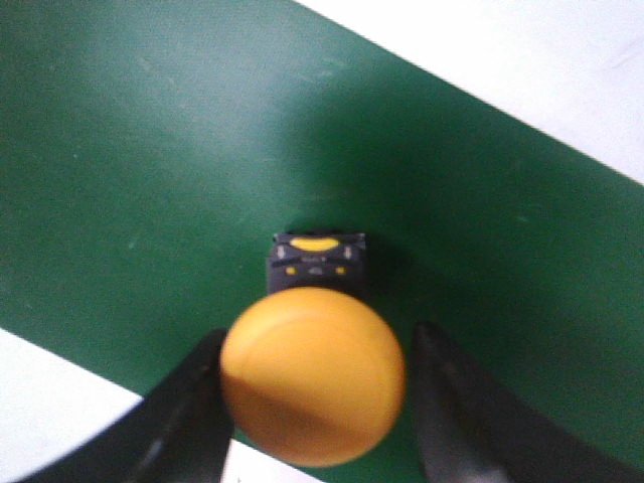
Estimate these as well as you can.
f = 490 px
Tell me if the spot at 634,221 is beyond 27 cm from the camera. no
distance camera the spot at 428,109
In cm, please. 15.9
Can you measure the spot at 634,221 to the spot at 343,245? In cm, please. 10.7
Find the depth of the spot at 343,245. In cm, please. 11.8
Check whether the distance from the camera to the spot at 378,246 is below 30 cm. yes
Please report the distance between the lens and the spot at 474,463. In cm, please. 6.4
